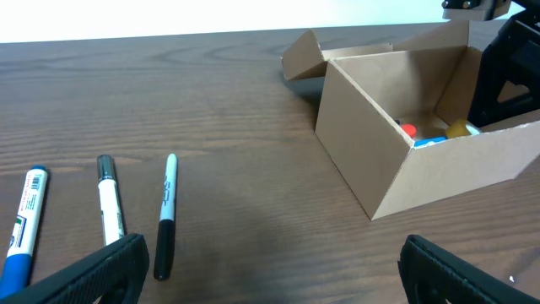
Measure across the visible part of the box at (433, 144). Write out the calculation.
Physical size ≈ 16.7 cm
Endpoints: (406, 51), (449, 196)
Size in the image = √((449 - 406)² + (196 - 51)²) = 151 px
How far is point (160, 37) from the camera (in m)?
0.540
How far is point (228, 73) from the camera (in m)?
0.450
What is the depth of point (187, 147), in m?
0.324
